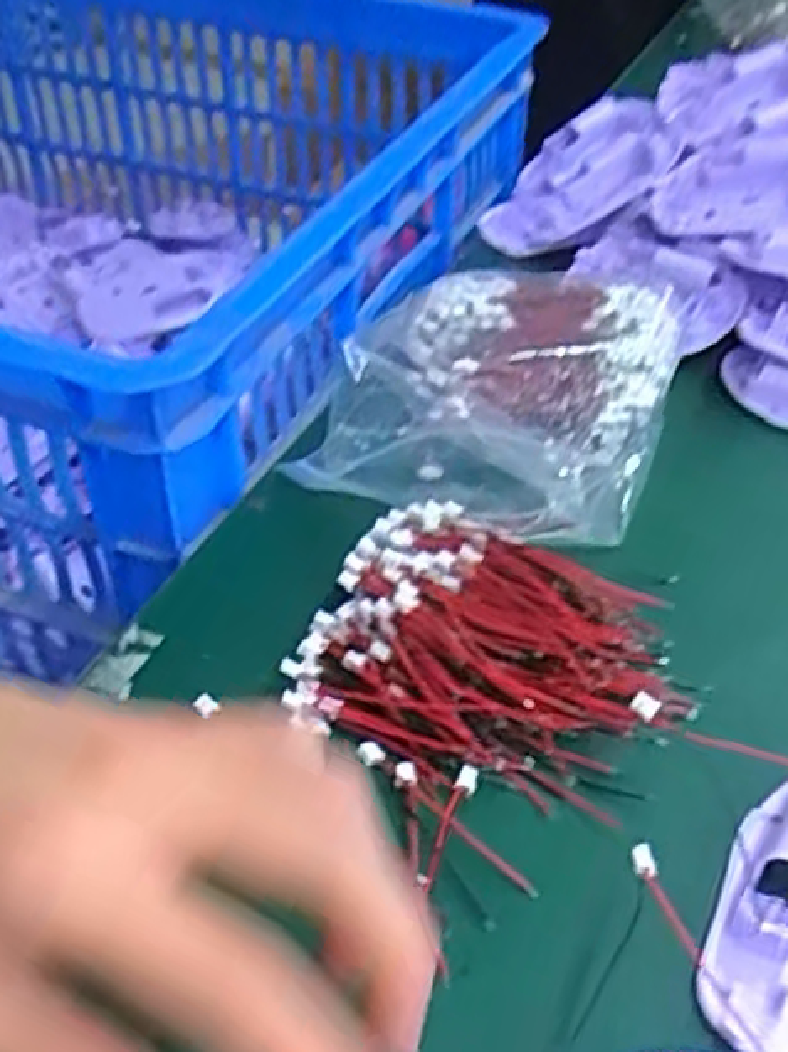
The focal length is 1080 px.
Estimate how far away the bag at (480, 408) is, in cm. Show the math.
Endpoints: (284, 464), (651, 464)
Actual size ≈ 15.7 cm
Size in pixels = 651 - 284 = 367 px
Distance from the camera = focal length × actual size / size in pixels = 1080 × 15.7 / 367 = 46.2 cm
